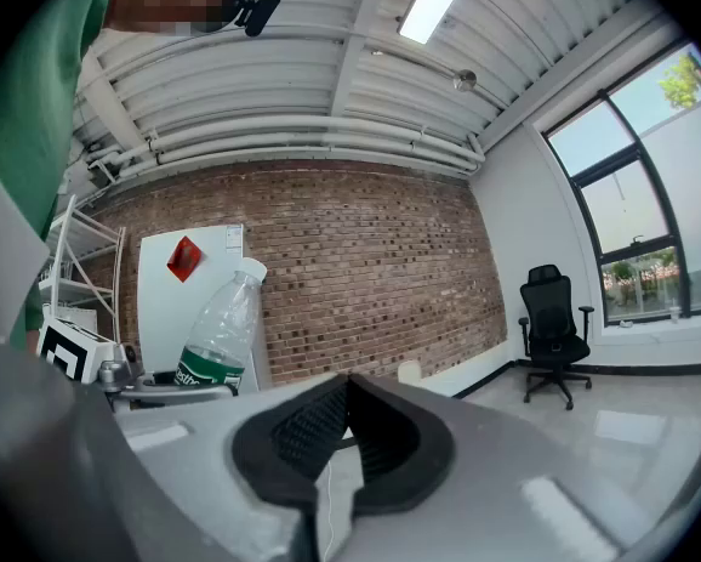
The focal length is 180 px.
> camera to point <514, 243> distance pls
168.8 centimeters.
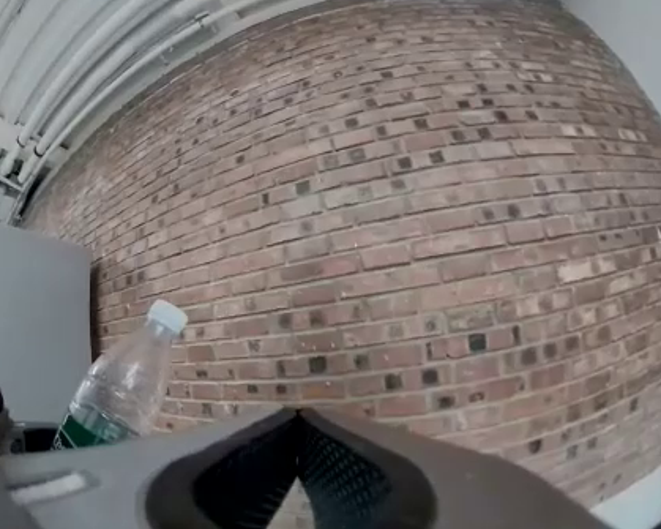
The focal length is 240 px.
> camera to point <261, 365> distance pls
56.4 centimeters.
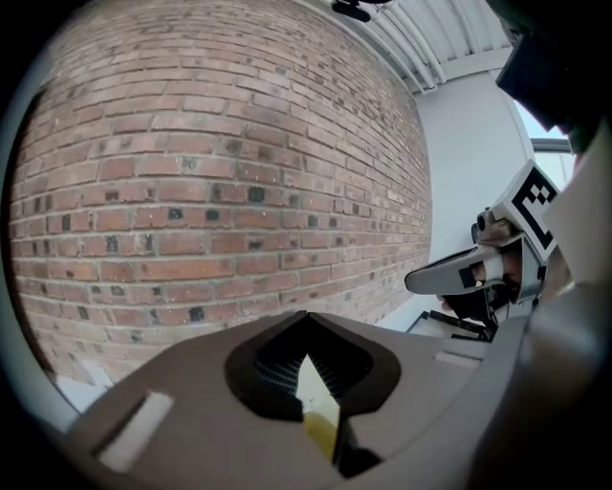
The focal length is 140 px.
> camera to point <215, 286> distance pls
30.9 centimeters.
